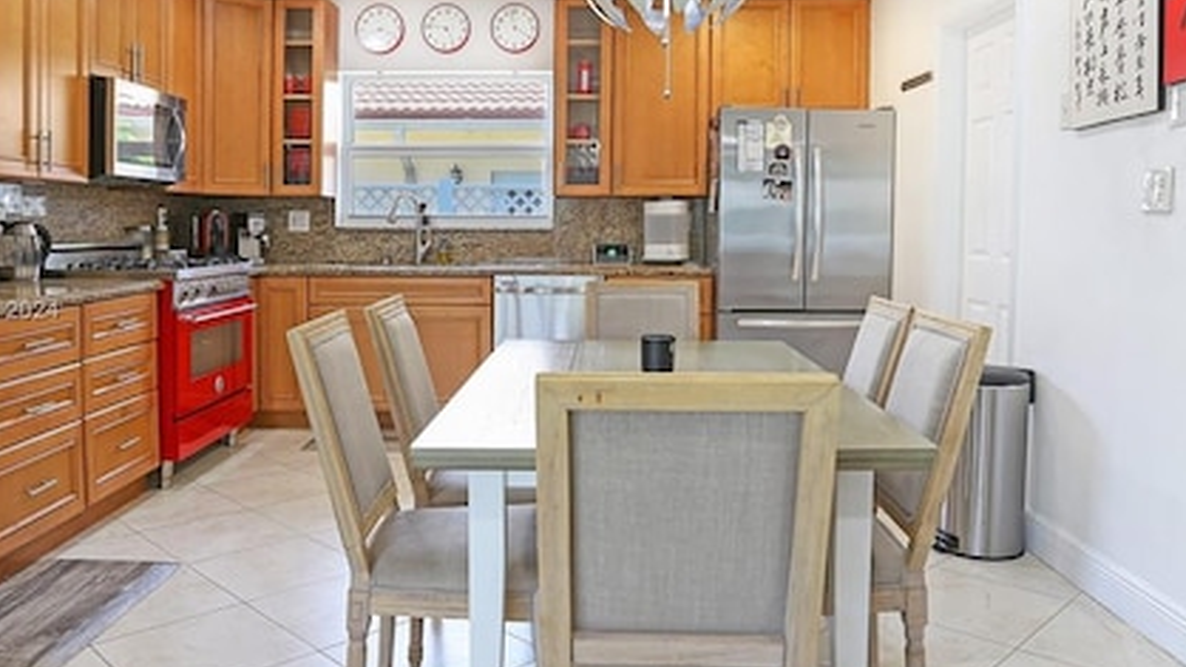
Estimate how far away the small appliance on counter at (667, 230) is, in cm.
553.9
